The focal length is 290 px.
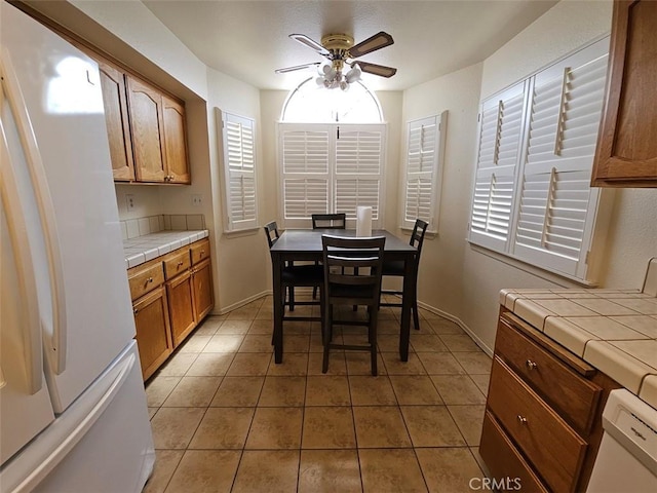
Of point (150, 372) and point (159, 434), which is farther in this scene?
point (150, 372)

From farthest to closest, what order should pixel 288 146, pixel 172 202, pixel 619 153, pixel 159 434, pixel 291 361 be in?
pixel 288 146, pixel 172 202, pixel 291 361, pixel 159 434, pixel 619 153

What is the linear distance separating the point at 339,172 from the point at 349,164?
148 mm

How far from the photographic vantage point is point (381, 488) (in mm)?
1305

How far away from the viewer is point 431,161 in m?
3.00

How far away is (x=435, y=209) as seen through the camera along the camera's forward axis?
3008 millimetres

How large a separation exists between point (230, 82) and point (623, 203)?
317cm

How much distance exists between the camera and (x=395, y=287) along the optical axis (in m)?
3.59

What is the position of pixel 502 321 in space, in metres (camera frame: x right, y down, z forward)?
(0.72, 0.31, 1.20)

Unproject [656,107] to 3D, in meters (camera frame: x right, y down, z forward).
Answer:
(1.01, -0.43, 0.89)

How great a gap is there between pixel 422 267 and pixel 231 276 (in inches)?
83.4

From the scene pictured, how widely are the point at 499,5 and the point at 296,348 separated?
108 inches

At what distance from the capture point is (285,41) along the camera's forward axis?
218cm

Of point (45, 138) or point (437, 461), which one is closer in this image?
point (45, 138)

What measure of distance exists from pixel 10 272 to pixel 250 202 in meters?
2.65

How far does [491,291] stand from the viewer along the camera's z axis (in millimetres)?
2297

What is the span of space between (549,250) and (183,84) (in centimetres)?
283

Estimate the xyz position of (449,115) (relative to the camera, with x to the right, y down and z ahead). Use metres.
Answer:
(1.17, -1.27, 2.80)

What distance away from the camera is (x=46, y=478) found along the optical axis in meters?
0.77

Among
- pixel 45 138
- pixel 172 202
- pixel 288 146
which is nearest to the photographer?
pixel 45 138

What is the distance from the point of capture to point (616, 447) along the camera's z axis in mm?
685

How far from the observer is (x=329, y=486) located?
1312 mm

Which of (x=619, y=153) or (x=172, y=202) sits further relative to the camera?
(x=172, y=202)
